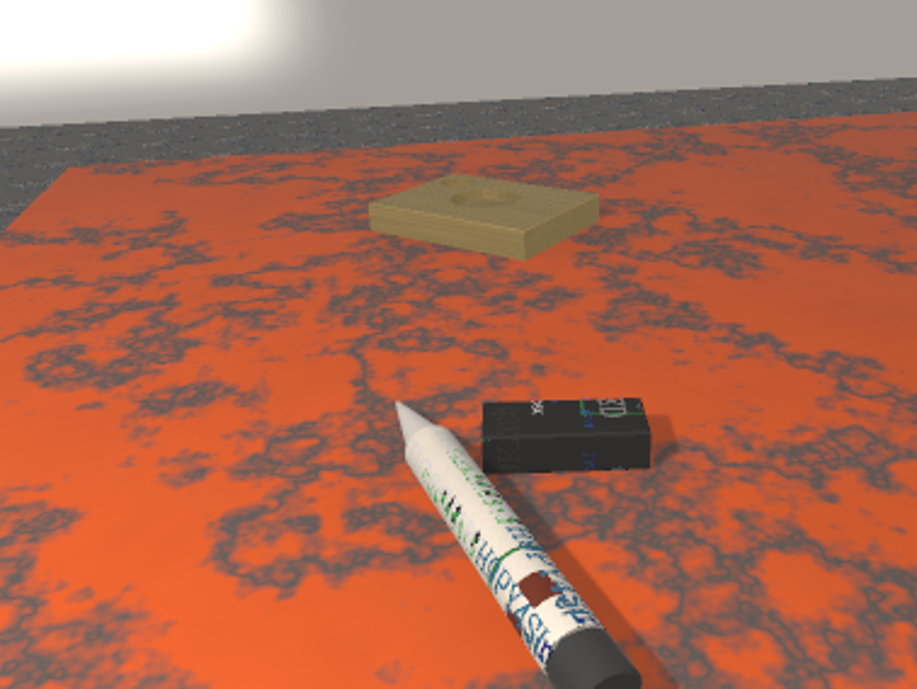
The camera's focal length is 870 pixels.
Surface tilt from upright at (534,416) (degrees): 90
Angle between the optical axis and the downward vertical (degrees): 65
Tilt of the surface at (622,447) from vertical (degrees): 1
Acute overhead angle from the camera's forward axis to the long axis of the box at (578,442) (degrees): 86
